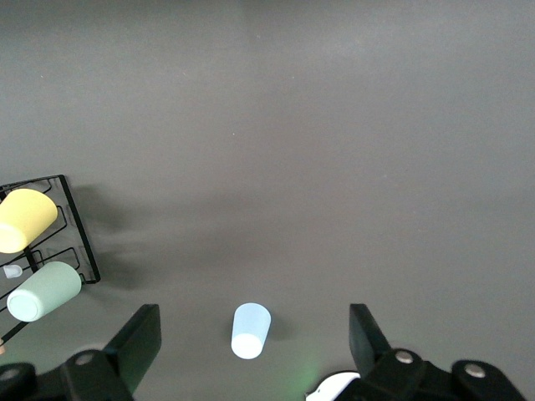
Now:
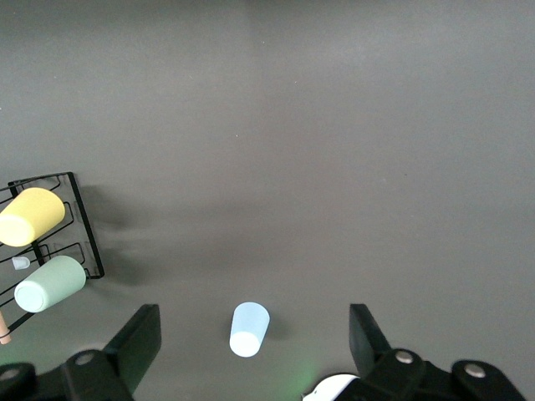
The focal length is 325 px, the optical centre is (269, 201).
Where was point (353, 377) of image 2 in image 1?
[354, 376]
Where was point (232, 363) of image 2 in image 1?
[234, 365]
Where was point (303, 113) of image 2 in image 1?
[301, 109]
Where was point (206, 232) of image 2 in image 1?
[204, 233]
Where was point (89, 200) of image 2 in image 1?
[82, 203]
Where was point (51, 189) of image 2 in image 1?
[43, 192]
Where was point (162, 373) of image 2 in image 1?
[162, 377]
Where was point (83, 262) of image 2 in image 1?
[77, 267]
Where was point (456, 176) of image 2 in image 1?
[458, 171]
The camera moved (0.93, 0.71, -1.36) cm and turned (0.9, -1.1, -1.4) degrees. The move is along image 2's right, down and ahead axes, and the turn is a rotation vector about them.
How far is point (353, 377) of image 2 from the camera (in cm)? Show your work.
Same point in image 1: (354, 376)
Lens distortion: small
Corrected for the turn = (354, 376) rotated by (-0.9, 1.1, 1.4) degrees = (357, 386)
Parallax in y = 386 - 377 = 9 px, too small to triangulate
Depth by eye ~ 67.0 cm
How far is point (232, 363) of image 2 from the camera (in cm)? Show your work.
Same point in image 1: (234, 365)
Lens distortion: small
Corrected for the turn = (234, 365) rotated by (-0.9, 1.1, 1.4) degrees = (236, 370)
Parallax in y = 370 - 363 = 7 px, too small to triangulate
Depth by eye ~ 72.6 cm
